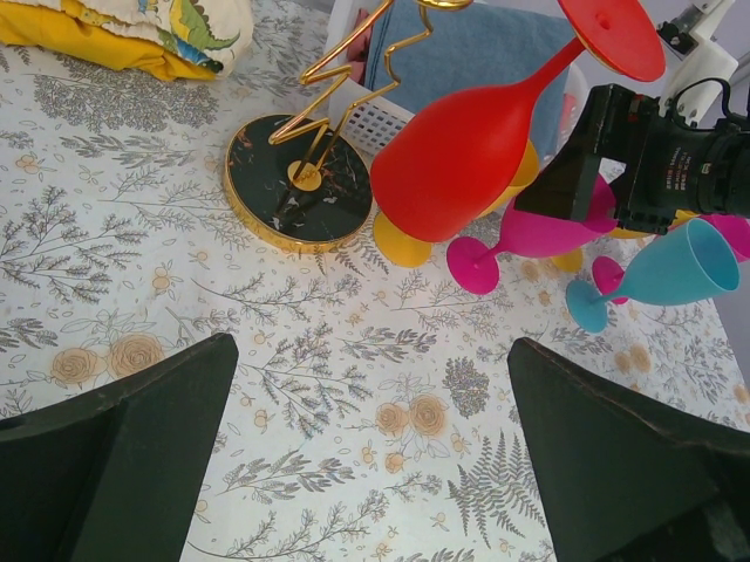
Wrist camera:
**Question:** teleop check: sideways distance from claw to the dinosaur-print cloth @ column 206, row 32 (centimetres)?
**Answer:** 15.9 centimetres to the left

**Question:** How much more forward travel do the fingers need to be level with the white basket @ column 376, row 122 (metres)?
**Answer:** about 0.339 metres

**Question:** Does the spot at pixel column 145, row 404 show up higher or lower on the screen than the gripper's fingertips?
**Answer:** lower

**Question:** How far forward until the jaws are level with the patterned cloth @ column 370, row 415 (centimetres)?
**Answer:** about 9.5 centimetres

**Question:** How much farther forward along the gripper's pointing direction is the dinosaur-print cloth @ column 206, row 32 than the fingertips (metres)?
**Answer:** about 0.384 metres

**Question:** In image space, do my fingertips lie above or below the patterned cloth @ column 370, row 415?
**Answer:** above

